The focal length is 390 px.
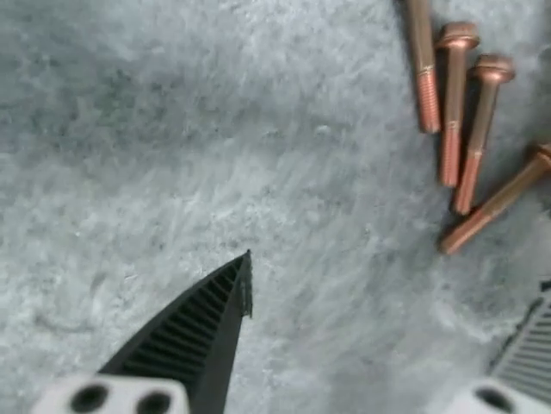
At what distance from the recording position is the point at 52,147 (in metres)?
0.174

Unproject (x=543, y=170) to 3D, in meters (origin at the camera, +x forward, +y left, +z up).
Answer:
(0.191, -0.132, 0.018)

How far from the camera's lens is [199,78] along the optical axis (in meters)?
0.182

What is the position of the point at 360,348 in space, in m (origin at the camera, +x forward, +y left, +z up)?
(0.191, -0.042, -0.070)

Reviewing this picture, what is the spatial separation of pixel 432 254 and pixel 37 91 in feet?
0.658

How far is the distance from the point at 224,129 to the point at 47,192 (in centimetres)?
8.3

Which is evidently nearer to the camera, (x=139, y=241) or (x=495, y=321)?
(x=139, y=241)

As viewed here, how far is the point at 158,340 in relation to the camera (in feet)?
0.299

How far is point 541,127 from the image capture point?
0.203m

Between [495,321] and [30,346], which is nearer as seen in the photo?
[30,346]

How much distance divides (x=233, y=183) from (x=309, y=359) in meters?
0.092

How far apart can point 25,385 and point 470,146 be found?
0.234 m

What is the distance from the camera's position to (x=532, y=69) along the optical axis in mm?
203

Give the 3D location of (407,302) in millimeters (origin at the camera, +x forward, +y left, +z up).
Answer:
(194, -66, -47)

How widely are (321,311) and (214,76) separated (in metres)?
0.123

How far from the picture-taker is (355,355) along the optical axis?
0.191 m

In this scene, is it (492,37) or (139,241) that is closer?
(139,241)

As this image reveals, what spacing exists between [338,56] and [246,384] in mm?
164

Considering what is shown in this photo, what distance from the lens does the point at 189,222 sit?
181 millimetres

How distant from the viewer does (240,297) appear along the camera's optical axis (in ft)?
0.396

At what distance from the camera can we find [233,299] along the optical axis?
11.3 centimetres
